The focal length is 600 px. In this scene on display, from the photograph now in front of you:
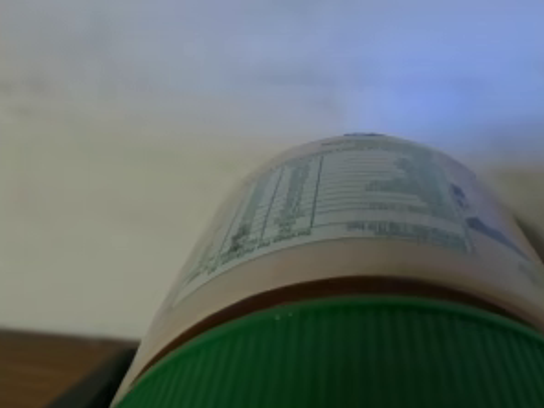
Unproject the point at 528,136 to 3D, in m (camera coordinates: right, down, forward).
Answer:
(0.074, -0.019, 0.164)

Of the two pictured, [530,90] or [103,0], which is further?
[103,0]

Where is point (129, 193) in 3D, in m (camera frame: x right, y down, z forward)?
(-0.052, -0.004, 0.231)

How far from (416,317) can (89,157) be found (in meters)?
0.183

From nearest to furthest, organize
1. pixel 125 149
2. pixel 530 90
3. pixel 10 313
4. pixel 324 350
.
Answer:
pixel 324 350 → pixel 530 90 → pixel 125 149 → pixel 10 313

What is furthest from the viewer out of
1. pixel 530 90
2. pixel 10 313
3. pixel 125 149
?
pixel 10 313

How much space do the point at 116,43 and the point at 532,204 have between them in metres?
0.138

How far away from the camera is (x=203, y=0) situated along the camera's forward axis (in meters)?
0.167

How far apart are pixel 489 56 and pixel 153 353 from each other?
119 mm

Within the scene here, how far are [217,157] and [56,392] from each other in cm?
16.0

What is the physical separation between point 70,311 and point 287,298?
0.255 meters

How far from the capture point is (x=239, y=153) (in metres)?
0.201

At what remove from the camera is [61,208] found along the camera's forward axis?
0.817 feet

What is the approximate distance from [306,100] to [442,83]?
0.041 m

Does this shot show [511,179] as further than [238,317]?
Yes

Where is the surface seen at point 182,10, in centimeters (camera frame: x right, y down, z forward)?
(-2.4, -5.5, 17.1)

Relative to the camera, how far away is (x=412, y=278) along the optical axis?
0.224 feet

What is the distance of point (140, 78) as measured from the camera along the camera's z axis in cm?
19.2

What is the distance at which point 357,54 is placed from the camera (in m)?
0.163

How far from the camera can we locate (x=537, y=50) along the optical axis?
14.6 cm

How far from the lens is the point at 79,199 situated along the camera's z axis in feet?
0.795

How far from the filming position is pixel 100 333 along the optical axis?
310 mm

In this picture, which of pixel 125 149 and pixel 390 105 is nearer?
pixel 390 105
